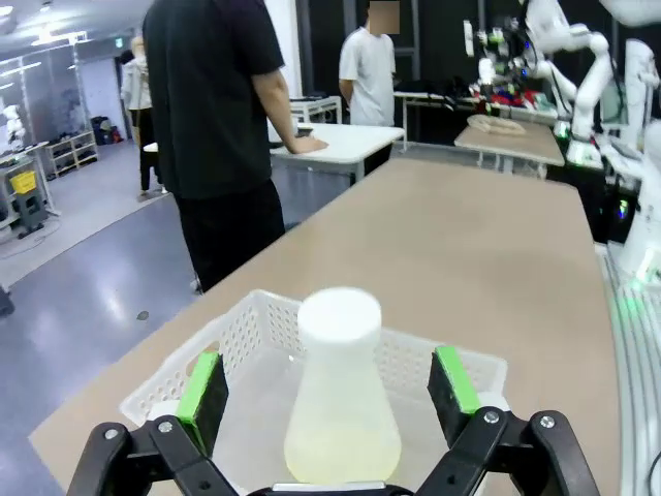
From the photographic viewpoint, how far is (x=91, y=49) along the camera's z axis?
18.144 ft

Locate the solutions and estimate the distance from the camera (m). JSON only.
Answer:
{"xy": [341, 461], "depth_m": 0.229}

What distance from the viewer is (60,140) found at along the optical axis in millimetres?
5453

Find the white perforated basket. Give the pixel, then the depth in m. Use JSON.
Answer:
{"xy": [268, 321], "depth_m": 0.431}

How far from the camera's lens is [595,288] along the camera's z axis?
0.512 m

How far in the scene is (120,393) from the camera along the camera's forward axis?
14.89 inches

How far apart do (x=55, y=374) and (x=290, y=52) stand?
5688mm

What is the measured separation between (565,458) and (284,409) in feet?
1.078

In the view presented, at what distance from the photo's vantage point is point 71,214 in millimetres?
3694

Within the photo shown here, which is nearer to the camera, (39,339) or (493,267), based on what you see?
(493,267)

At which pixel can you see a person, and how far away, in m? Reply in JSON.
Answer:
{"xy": [215, 124], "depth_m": 0.910}

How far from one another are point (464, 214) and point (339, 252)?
1.038 feet

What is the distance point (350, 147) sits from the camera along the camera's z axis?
1.395 metres

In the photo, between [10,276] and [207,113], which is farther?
[10,276]

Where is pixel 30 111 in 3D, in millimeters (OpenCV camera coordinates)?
(-5339, -2555, 4767)

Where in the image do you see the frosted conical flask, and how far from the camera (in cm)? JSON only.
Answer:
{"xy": [343, 403], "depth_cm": 21.8}

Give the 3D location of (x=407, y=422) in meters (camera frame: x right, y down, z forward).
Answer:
(0.078, 0.168, 0.342)

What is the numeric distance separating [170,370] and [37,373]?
6.760 feet

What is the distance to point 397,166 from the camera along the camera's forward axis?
1109mm

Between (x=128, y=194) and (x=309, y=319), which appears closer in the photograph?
(x=309, y=319)

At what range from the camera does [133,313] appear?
208.4cm

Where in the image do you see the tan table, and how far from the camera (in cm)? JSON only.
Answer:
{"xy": [486, 249], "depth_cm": 64.1}
